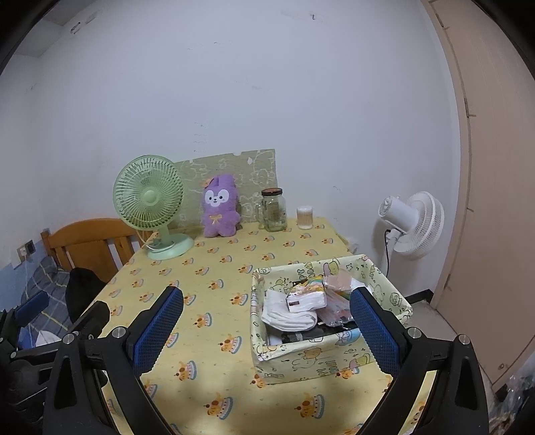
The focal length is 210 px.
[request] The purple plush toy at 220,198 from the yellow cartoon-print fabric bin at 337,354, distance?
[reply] 61.5 centimetres.
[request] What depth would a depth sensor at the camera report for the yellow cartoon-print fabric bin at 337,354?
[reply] 19.8 centimetres.
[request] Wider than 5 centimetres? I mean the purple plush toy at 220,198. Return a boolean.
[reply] True
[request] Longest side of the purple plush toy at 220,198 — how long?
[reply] 22.3 centimetres.
